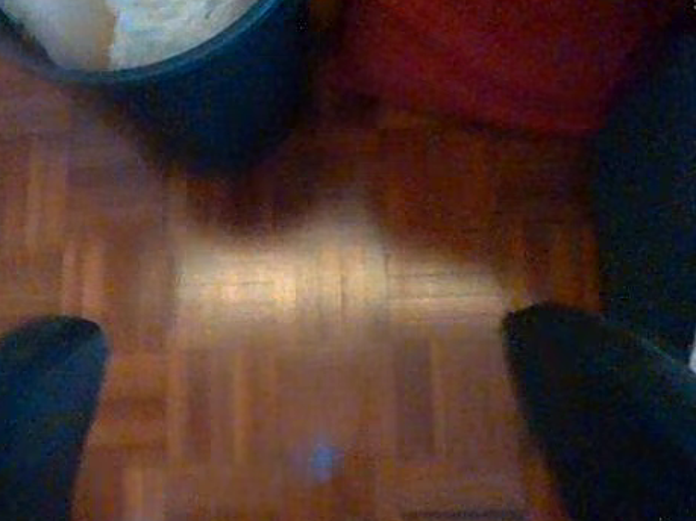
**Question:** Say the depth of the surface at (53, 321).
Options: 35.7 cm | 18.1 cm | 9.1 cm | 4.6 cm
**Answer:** 9.1 cm

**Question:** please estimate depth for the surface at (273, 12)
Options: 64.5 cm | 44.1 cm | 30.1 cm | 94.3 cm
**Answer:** 44.1 cm

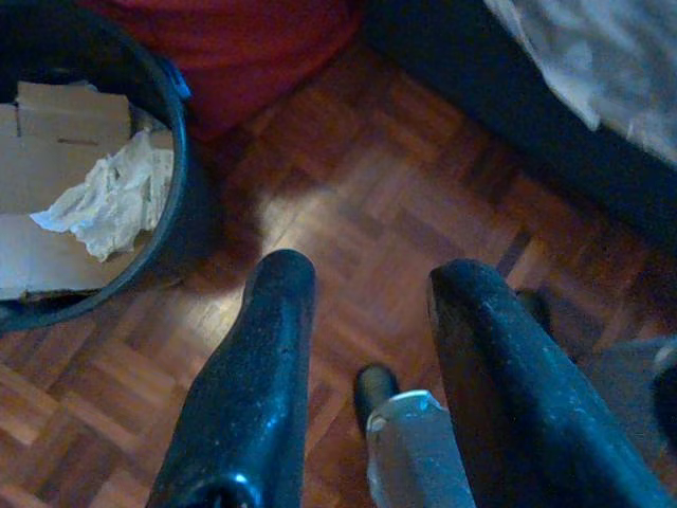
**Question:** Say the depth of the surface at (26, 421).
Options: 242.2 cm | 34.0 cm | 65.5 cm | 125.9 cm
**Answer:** 65.5 cm

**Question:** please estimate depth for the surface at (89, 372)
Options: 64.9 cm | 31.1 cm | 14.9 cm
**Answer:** 64.9 cm

